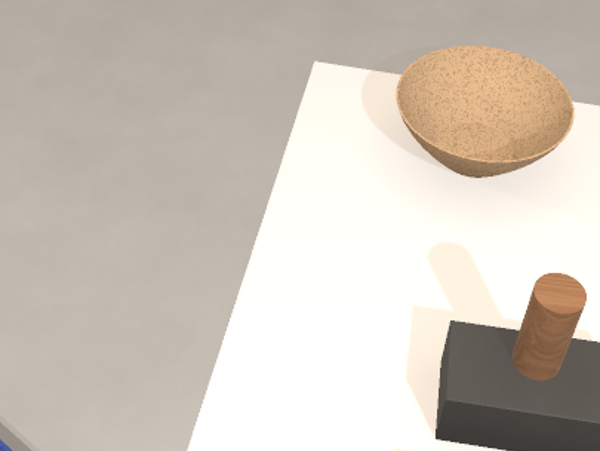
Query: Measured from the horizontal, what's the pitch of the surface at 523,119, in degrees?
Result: 51 degrees
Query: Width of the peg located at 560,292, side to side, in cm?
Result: 2.3cm
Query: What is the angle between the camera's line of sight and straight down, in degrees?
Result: 42 degrees
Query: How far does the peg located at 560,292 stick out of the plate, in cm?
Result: 5.2cm
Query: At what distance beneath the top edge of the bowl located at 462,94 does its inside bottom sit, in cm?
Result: 4.0cm
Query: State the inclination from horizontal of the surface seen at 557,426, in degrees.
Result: 90 degrees
